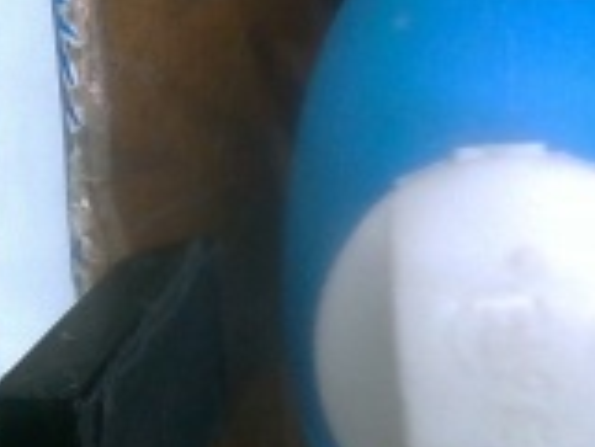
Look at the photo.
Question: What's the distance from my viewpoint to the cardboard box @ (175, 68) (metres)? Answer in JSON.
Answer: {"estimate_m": 0.119}

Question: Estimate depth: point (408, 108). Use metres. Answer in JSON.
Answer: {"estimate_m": 0.070}

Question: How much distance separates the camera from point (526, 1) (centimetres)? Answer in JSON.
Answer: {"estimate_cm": 7.8}

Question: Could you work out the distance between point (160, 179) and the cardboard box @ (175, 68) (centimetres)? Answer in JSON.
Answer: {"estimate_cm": 1.7}

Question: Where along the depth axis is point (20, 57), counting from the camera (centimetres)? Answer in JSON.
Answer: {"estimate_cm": 29.0}

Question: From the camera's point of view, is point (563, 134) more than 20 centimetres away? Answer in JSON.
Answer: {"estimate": false}

